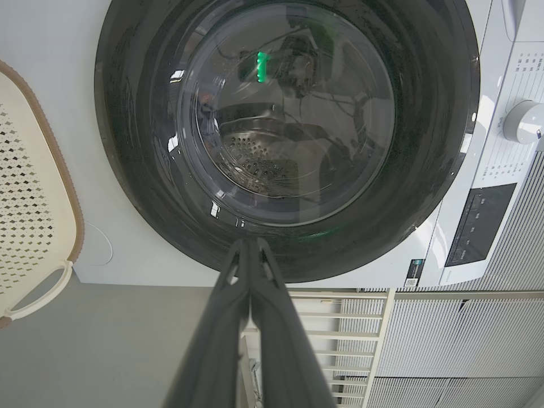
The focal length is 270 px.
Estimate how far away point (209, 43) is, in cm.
34.1
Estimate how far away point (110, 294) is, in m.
0.687
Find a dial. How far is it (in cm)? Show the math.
Position in the image: (528, 118)
Edge pixels: (521, 143), (533, 101)
Span in the image = sqrt((533 - 521)^2 + (143 - 101)^2) = 44 px
Actual span: about 4.8 cm
Depth = focal length * actual span / span in the image = 270 * 4.8 / 44 = 29.5 cm
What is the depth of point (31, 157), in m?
0.381
